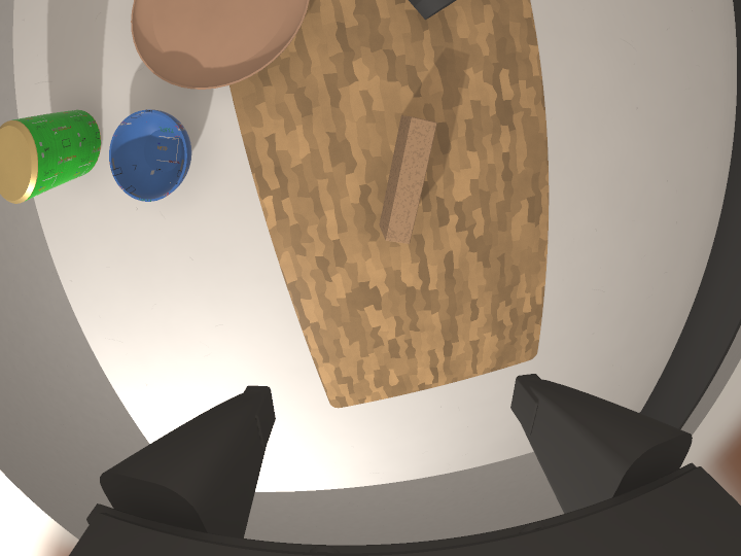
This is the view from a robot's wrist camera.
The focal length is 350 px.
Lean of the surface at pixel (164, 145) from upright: 90 deg
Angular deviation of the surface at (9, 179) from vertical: 90 deg
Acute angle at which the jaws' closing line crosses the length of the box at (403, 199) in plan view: 79 deg
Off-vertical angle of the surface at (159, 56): 69 deg
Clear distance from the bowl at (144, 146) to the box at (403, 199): 19 centimetres
